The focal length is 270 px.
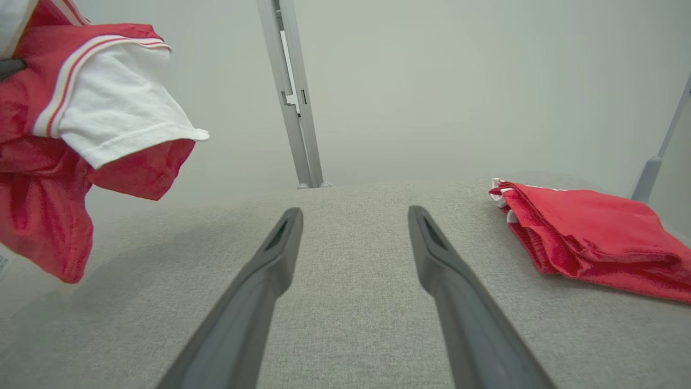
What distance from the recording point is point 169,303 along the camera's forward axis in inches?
10.37

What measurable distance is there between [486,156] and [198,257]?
0.715 m

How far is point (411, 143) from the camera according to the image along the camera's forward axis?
723mm

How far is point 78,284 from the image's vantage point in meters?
0.305

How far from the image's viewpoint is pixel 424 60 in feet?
2.058

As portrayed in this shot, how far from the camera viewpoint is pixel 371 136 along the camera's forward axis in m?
0.721

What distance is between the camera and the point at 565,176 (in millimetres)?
446

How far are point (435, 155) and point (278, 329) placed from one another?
0.631 m

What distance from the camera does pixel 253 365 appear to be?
6.3cm

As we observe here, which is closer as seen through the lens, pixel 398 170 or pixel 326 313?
pixel 326 313

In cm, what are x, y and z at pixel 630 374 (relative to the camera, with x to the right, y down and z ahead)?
(19.2, 12.3, 16.7)

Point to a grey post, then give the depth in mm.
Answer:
(294, 92), 686 mm

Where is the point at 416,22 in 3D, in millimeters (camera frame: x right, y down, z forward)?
(158, -381, 593)

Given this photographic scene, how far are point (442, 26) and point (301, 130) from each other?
41.8cm

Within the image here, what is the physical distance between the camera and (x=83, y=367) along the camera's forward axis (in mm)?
214

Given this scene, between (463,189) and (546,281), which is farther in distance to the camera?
(463,189)

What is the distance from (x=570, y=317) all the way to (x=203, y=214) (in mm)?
464

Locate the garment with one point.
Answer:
(97, 119)

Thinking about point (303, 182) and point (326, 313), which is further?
point (303, 182)
